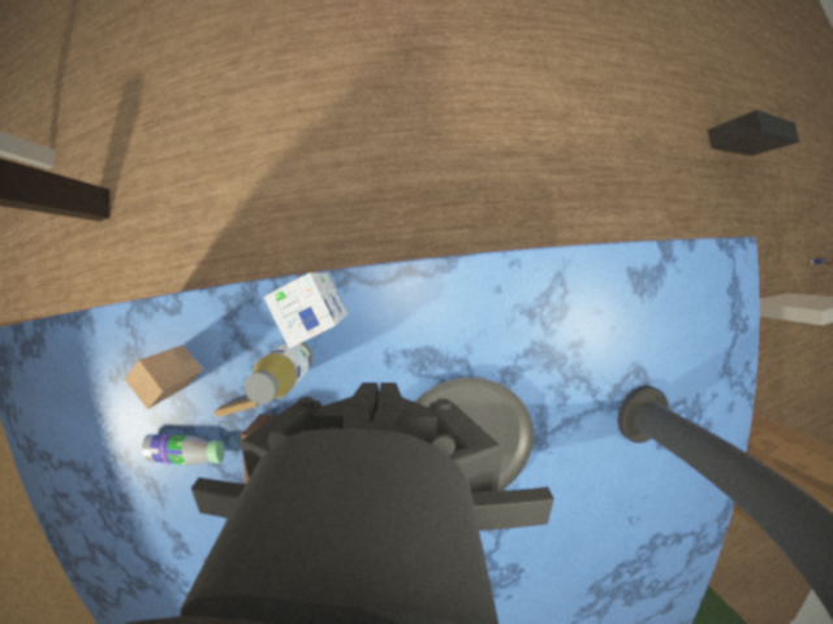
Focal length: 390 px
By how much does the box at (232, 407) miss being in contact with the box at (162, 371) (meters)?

0.051 meters

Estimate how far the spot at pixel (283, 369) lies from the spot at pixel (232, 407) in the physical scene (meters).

0.149 meters

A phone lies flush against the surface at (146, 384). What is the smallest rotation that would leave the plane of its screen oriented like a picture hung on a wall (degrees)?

89 degrees

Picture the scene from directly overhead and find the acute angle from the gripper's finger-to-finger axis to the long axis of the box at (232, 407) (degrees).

17 degrees

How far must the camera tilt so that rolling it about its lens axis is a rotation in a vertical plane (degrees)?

84 degrees

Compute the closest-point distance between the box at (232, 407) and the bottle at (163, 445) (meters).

0.039 meters

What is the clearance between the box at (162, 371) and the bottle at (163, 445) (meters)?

0.068 meters

